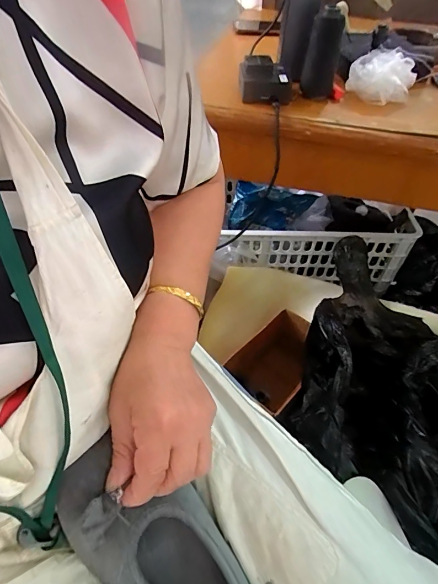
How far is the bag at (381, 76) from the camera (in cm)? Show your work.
Edges: (348, 77), (416, 76)
Physical size ~ 10.6 cm
Size in pixels = sqrt((416 - 348)**2 + (77 - 76)**2) = 68 px
Focal length ~ 370 px
Depth = focal length * physical size / size in pixels = 370 * 10.6 / 68 = 57.7 cm
